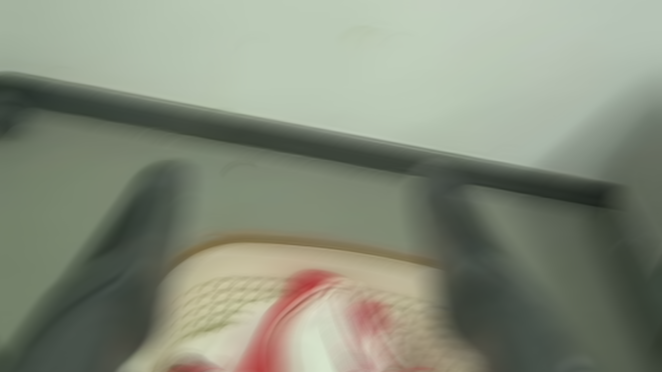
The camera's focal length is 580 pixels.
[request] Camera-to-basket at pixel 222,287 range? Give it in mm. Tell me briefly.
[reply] About 507 millimetres from the camera.
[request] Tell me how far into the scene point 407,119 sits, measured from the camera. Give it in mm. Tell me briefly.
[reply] Approximately 744 millimetres.
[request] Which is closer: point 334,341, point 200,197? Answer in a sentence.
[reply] Point 334,341 is closer.
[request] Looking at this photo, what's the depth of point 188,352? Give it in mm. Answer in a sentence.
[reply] I'd estimate 487 millimetres.
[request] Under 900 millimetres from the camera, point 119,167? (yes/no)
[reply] yes
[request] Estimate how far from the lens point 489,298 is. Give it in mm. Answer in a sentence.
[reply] Its depth is about 82 millimetres.
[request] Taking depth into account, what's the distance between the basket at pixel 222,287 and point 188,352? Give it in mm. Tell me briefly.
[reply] About 61 millimetres, straight-line.
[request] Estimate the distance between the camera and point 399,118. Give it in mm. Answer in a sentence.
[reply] Point 399,118 sits about 744 millimetres away.
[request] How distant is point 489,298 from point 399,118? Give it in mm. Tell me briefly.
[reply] Just about 673 millimetres.
